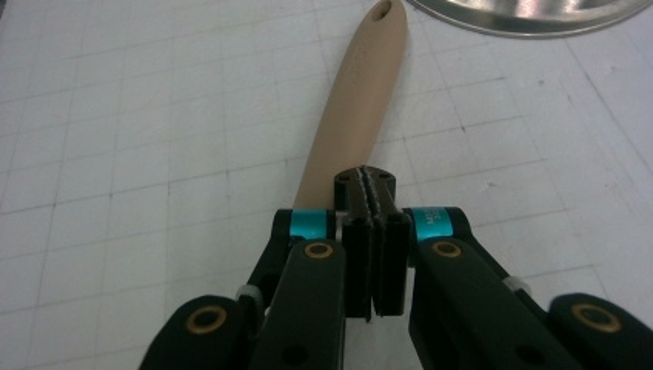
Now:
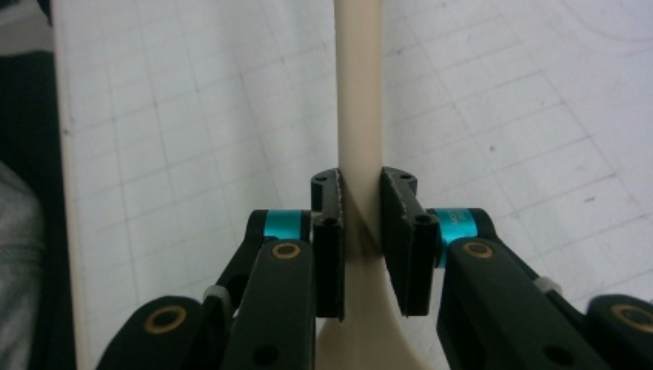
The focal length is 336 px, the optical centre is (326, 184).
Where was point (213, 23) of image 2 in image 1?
[155, 103]
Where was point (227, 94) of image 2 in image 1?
[141, 212]
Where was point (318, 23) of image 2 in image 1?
[284, 128]
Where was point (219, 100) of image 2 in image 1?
[129, 219]
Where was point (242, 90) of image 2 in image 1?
[162, 209]
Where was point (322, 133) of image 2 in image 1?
hidden
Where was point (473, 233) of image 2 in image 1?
on the gripper
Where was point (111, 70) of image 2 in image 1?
[18, 144]
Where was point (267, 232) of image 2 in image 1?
on the gripper
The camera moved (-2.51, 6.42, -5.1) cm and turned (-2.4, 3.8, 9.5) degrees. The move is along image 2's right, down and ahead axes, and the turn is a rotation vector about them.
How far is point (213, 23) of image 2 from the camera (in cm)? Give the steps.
Match in image 1: (155, 103)
Lens distortion: small
With the camera's turn undone = (155, 103) rotated by (2.4, -3.8, -9.5) degrees = (111, 117)
Parallax in x = 111 − 213 = -102 px
Pixels from centre = 111 − 326 = -215 px
Depth = (focal length × move right − pixels from centre × move ahead) ÷ parallax = (336 × (-2.51) − (-215) × (-5.1)) ÷ (-102) = (-843.36 − 1096.5) ÷ (-102) = -1939.86 ÷ (-102) = 19.0 cm
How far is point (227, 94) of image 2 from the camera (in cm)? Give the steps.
Match in image 1: (141, 212)
Lens distortion: small
With the camera's turn undone = (141, 212) rotated by (2.4, -3.8, -9.5) degrees = (118, 232)
Parallax in y = 232 − 94 = 138 px
Pixels from centre = 232 − 184 = 48 px
Depth = (focal length × move down − pixels from centre × move ahead) ÷ parallax = (336 × 6.42 − 48 × (-5.1)) ÷ 138 = (2157.12 − (-244.8)) ÷ 138 = 2401.92 ÷ 138 = 17.4 cm
